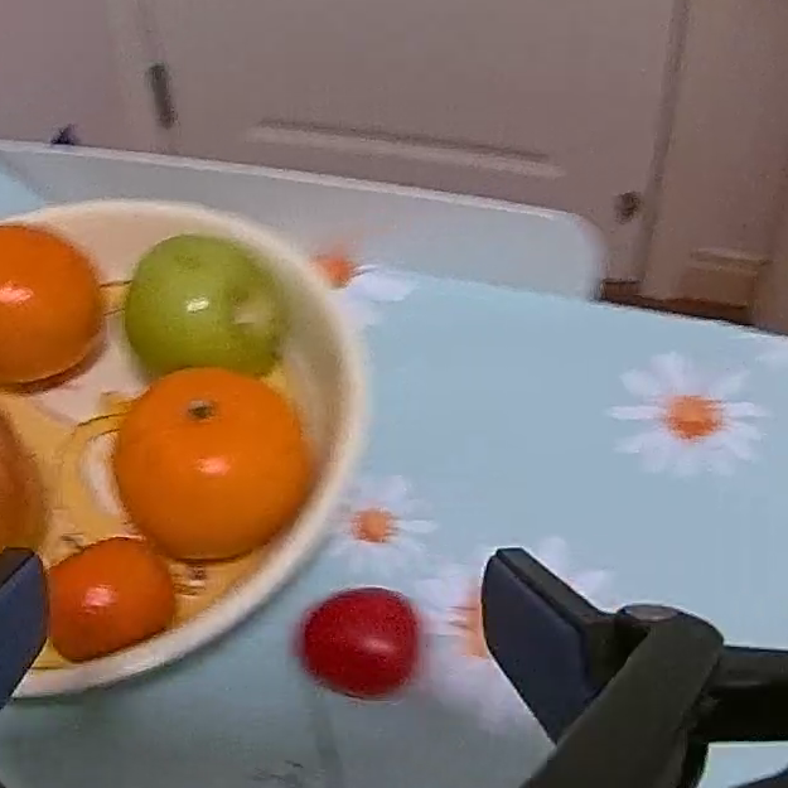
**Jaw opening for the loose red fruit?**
1.3 inches

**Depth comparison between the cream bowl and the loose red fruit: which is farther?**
The cream bowl

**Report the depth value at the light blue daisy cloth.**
10.9 inches

